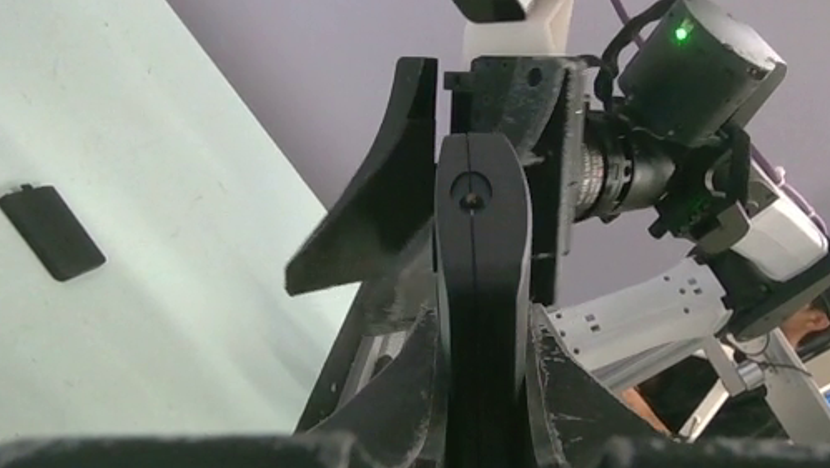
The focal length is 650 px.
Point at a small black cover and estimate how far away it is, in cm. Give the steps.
Location: (45, 220)
Edge pixels: (20, 188), (83, 272)
Apparent size = √((83 − 20)² + (272 − 188)²) = 105 px
Physical size ≈ 5.7 cm
Depth = focal length × physical size ÷ apparent size = 650 × 5.7 ÷ 105 = 35.3 cm
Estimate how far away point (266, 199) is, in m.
0.633
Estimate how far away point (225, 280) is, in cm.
49.9
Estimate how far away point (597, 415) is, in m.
0.087
